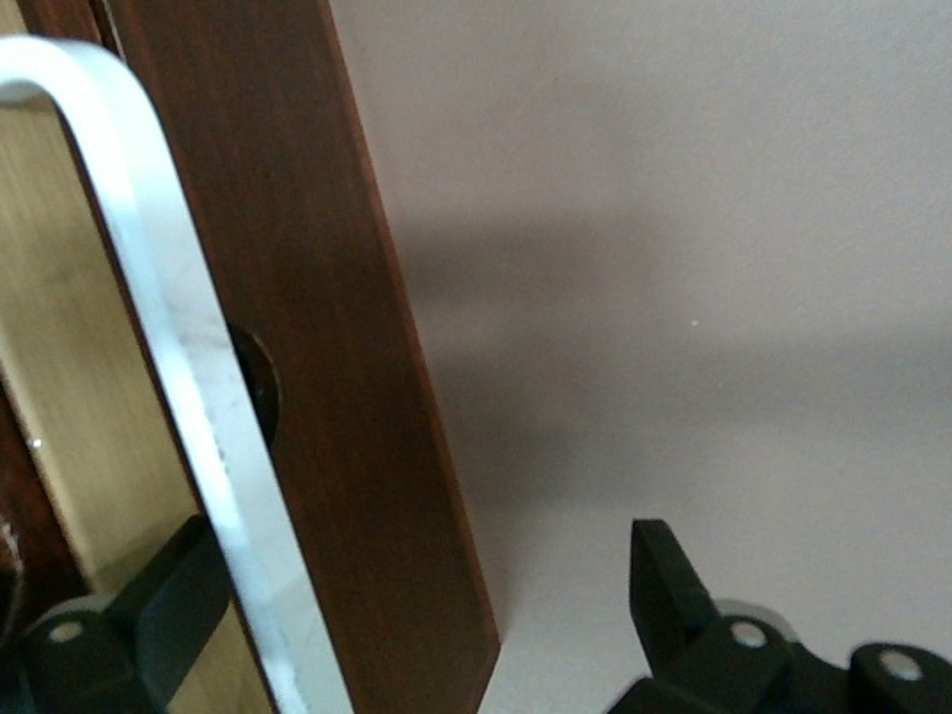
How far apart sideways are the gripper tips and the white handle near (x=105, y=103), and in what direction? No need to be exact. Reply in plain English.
The side-to-side move that centers the gripper on the white handle near (x=105, y=103) is 2 inches left.
